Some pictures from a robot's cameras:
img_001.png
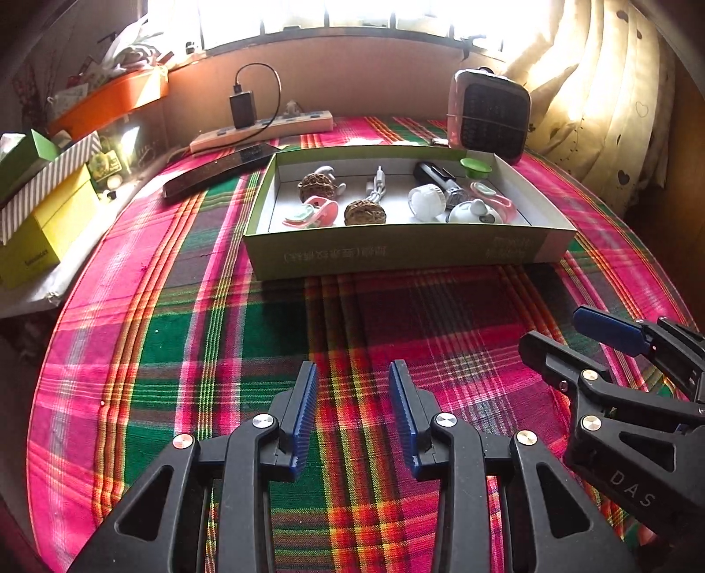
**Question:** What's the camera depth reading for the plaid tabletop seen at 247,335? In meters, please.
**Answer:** 0.144 m

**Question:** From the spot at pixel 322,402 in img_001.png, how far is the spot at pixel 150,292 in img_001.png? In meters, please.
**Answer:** 0.157 m

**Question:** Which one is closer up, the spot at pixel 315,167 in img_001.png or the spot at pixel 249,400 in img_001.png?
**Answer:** the spot at pixel 249,400 in img_001.png

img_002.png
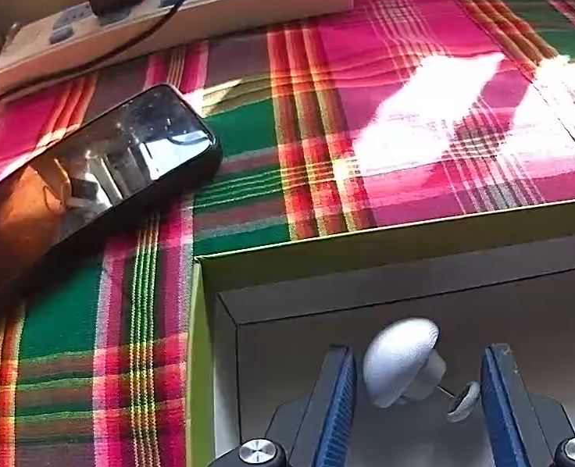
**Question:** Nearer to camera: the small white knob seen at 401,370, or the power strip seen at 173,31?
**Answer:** the small white knob

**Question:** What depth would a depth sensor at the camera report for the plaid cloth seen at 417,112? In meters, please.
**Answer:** 0.200 m

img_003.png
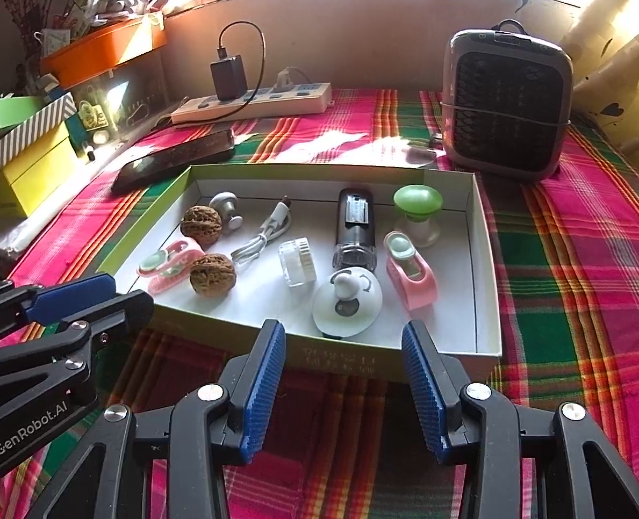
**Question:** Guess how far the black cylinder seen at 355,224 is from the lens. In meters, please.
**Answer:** 0.210 m

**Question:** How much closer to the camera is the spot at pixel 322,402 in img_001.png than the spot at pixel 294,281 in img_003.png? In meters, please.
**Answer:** 0.078 m

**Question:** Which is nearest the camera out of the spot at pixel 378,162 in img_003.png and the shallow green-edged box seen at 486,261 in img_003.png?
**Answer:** the shallow green-edged box seen at 486,261 in img_003.png

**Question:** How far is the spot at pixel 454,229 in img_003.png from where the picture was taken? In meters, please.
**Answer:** 0.225 m

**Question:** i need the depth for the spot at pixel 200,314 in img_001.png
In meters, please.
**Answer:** 0.153 m

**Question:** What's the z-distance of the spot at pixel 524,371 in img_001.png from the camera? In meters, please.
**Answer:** 0.126 m

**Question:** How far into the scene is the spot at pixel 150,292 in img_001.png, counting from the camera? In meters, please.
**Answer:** 0.166 m

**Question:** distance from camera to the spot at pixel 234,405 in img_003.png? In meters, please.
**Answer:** 0.077 m

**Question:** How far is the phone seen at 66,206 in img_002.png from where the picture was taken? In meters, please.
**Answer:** 0.189 m

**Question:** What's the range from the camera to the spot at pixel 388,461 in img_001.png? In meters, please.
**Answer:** 0.102 m

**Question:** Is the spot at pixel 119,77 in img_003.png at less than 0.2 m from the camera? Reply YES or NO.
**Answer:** NO

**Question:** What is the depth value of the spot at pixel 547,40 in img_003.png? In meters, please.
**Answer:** 0.354 m

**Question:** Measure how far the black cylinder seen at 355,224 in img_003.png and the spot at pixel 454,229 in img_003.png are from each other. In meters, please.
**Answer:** 0.076 m

